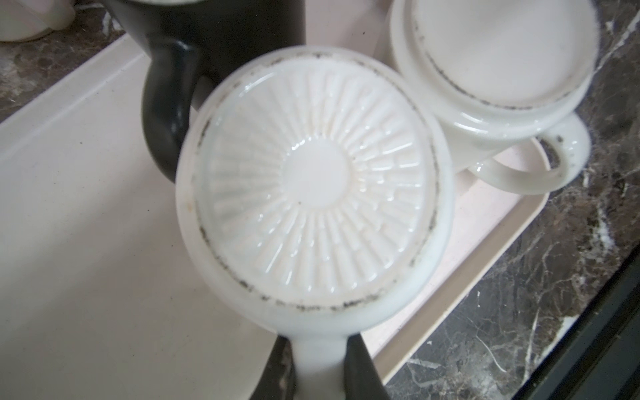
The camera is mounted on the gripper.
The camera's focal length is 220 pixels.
Operator: camera to the spot at pixel (539, 218) distance pls
Robot: The spot at pixel (539, 218) lies at roughly 16.0cm from the camera.
Operator: How far is the spot at pixel (509, 124) located from the plain white ceramic mug at (502, 52)? It may not be in the frame, in which case answer "N/A".
Robot: Straight-line distance, the spot at pixel (509, 124) to the plain white ceramic mug at (502, 52): 2.5cm.
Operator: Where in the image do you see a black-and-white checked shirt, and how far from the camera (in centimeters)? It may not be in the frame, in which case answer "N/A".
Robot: N/A
